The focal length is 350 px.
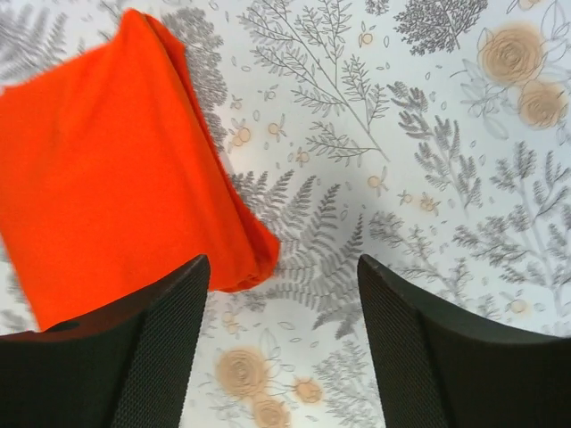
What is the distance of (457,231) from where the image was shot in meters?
0.253

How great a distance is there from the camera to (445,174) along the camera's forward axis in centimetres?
25.3

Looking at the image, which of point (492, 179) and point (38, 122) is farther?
point (38, 122)

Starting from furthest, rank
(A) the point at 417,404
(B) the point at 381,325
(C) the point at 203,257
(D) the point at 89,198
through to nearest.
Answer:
(D) the point at 89,198 > (C) the point at 203,257 > (B) the point at 381,325 > (A) the point at 417,404

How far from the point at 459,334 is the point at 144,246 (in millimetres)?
253

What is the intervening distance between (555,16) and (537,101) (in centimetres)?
5.7

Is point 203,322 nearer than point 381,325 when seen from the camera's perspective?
No

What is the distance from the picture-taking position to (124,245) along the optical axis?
10.95 inches

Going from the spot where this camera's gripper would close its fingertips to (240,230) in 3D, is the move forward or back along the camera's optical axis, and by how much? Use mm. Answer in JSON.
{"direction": "forward", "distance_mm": 113}

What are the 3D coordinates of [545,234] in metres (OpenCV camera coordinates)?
(0.182, 0.012, 0.242)

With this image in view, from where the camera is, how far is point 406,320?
0.089 m

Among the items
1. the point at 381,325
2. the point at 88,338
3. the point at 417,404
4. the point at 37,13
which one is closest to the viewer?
the point at 88,338

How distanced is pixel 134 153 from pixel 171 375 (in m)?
0.211

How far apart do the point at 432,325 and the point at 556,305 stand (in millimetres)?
232

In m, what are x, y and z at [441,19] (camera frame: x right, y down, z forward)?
(0.112, -0.143, 0.250)

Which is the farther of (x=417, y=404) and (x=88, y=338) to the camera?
(x=417, y=404)

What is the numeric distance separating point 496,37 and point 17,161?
0.386 metres

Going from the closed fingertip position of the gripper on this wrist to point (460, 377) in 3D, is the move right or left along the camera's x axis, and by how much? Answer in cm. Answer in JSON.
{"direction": "right", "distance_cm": 3.2}

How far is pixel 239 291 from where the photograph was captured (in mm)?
282

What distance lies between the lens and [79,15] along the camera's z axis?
306 mm

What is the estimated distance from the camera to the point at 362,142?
0.865ft

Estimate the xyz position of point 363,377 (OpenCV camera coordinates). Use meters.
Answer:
(0.060, 0.124, 0.270)

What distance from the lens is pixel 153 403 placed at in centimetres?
8.7

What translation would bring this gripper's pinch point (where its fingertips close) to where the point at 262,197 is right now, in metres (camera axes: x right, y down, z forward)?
(-0.017, -0.035, 0.131)

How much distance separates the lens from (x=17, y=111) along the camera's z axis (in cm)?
29.1

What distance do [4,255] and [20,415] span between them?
1.198ft

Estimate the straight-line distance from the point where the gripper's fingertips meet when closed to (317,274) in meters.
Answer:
0.130
